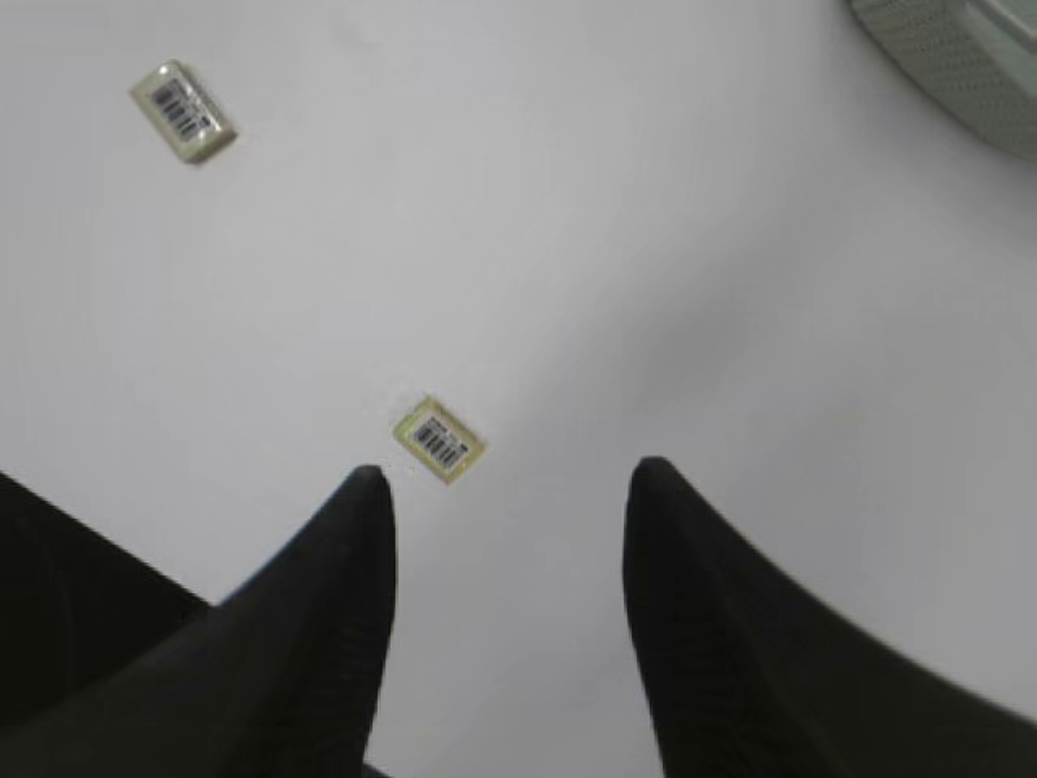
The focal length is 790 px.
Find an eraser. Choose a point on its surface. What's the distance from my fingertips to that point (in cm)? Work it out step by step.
Where the fingertips would meet: pixel (514, 525), depth ≈ 12.1 cm
Eraser: pixel (438, 438), depth ≈ 32.3 cm
Forward = object depth − fingertip depth = 32.3 − 12.1 = 20.2 cm
Right of the fingertips ≈ -3.3 cm
Down from the fingertips ≈ 0.7 cm
Straight-line distance = √(forward² + right² + down²) = √(20.2² + (-3.3)² + 0.7²) = 20.5 cm
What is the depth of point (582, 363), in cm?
33.1
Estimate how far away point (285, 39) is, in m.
0.301
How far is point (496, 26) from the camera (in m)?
0.303
